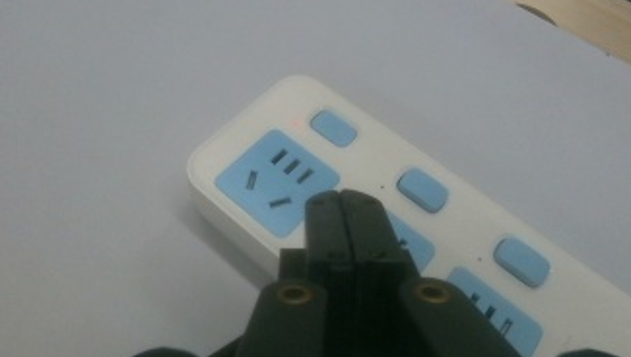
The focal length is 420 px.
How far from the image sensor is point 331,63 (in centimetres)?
23.1

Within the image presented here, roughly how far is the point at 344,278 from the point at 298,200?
0.07 meters

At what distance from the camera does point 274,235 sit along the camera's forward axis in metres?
0.14

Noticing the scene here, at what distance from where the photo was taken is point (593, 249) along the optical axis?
0.19 metres

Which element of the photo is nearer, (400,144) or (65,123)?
(400,144)

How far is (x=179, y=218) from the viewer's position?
0.574 ft

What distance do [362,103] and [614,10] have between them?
0.791ft

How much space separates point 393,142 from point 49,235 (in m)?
0.14

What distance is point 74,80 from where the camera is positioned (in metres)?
0.20

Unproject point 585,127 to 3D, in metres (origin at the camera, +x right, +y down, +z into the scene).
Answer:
(0.143, -0.027, 0.229)

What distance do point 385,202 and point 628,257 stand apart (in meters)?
0.12

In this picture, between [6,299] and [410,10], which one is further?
[410,10]

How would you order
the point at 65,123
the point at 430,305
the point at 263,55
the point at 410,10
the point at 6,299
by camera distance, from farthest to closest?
the point at 410,10, the point at 263,55, the point at 65,123, the point at 6,299, the point at 430,305

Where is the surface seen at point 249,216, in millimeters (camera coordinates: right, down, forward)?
(-23, 13, 147)

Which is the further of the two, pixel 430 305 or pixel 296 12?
pixel 296 12

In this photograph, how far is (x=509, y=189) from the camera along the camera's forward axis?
0.666 ft

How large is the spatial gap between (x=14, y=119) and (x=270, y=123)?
12.2 centimetres

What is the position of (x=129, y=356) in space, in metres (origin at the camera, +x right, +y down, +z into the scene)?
(-0.067, 0.064, 0.146)

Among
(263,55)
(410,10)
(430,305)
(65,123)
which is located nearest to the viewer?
(430,305)

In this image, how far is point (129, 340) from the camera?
0.15m

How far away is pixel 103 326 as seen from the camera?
5.90 inches

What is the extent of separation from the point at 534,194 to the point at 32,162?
230 mm

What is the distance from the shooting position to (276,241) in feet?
0.47
